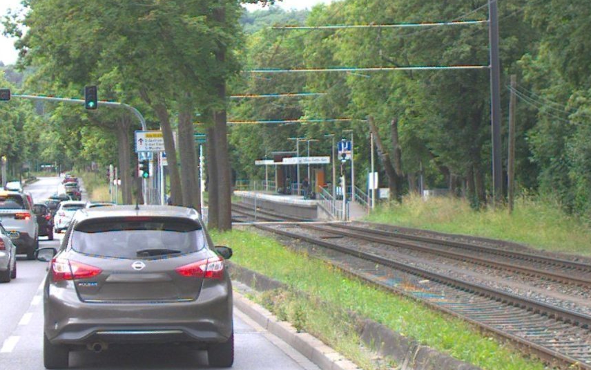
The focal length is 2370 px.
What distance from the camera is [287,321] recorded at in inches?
1155

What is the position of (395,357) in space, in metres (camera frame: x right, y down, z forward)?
(0.89, 1.52, 21.08)

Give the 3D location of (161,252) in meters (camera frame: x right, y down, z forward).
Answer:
(-1.18, 0.59, 20.95)

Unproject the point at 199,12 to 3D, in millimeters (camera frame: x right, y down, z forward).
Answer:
(-2663, -4755, 65684)

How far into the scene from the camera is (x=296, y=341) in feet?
86.6

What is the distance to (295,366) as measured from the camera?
22186 mm

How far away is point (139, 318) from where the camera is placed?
2067 centimetres

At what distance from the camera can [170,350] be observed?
70.7ft

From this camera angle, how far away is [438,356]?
1890cm

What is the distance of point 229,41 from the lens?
6379cm

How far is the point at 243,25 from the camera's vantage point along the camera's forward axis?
64.5m

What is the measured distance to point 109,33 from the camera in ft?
209
